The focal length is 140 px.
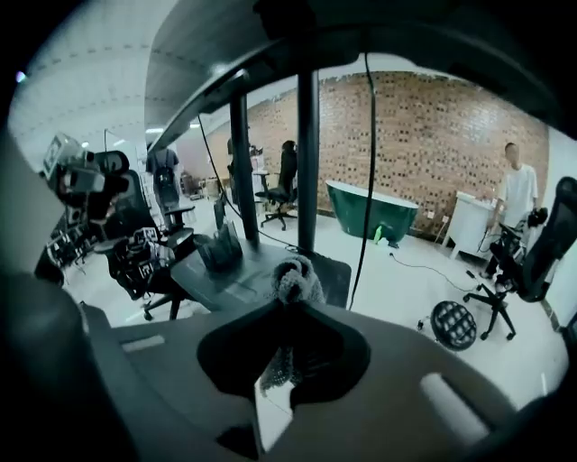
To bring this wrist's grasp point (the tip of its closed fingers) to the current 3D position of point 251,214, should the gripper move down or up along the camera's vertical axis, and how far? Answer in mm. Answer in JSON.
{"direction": "up", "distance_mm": 108}

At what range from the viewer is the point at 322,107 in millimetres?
1822

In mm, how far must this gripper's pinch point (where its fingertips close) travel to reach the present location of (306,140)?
280

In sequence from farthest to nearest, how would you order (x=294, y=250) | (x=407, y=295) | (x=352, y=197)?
(x=352, y=197), (x=407, y=295), (x=294, y=250)

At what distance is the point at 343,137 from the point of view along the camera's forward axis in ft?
6.124

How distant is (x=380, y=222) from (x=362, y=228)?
0.238 m

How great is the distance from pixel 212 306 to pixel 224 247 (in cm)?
14.3

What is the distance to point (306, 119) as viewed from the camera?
0.227 meters

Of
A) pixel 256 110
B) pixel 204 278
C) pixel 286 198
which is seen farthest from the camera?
pixel 256 110

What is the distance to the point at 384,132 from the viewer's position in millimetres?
1479

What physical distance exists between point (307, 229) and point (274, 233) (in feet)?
5.277

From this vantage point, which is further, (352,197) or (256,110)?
(256,110)

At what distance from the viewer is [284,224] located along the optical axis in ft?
6.579

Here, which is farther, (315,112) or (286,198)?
(286,198)

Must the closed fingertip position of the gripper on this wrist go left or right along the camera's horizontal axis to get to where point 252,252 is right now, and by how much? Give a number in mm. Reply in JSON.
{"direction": "left", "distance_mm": 102}

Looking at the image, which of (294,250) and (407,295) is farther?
(407,295)

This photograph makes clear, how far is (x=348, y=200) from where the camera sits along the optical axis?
5.284 ft

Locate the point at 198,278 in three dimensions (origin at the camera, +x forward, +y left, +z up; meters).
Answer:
(0.304, 0.234, -0.122)

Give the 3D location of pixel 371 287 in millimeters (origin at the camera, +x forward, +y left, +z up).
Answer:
(989, -687, -468)

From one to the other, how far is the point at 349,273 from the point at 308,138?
0.310 m

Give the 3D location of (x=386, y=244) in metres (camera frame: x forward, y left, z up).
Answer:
(1.502, -1.220, -0.173)

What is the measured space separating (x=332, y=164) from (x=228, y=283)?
241.9cm

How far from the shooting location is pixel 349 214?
1696 millimetres

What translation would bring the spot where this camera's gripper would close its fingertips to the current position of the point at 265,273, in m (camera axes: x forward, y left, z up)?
(0.208, 0.050, -0.049)

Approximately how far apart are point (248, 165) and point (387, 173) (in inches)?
85.56

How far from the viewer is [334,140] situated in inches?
77.44

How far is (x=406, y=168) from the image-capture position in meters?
1.501
